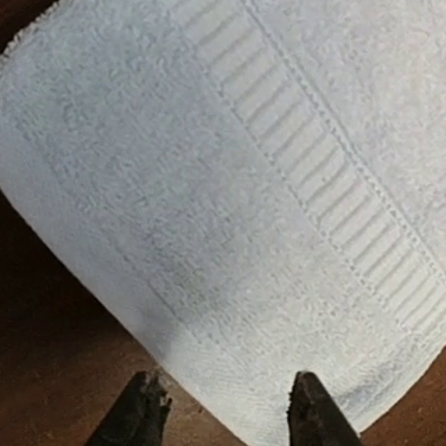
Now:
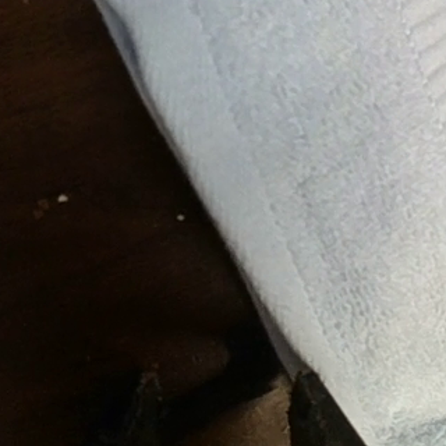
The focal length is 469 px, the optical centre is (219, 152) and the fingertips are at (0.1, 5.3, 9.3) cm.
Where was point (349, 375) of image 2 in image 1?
[233, 371]
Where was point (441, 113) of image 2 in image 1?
[268, 147]
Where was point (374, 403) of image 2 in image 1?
[267, 389]
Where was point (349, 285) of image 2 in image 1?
[208, 303]
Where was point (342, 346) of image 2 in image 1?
[219, 350]
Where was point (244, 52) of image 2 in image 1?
[77, 151]
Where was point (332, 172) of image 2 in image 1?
[173, 219]
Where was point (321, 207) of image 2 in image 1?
[168, 249]
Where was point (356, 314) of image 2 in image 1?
[221, 324]
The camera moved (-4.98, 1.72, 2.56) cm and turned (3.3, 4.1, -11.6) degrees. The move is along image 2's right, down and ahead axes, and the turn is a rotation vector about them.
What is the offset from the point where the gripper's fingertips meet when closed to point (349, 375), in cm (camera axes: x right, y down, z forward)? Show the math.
Match in image 1: (233, 371)
Lens distortion: too large to triangulate
Depth by eye ≈ 9.8 cm
Right of the camera ≈ 3.0 cm
Down from the camera ≈ 5.2 cm
From the fingertips = (right, down, depth) - fingertips = (3.0, 5.2, 9.8) - (0.1, 5.3, 9.3) = (2.9, -0.1, 0.5) cm
Between the fingers? maybe
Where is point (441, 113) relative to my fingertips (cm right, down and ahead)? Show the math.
Match in image 1: (268, 147)
Lens distortion: too large to triangulate
Depth by eye ≈ 10.4 cm
Right of the camera ≈ 5.3 cm
Down from the camera ≈ -0.9 cm
From the fingertips = (right, down, depth) - fingertips = (5.3, -0.9, 10.4) - (0.1, 5.3, 9.3) = (5.2, -6.2, 1.1) cm
Between the fingers? no
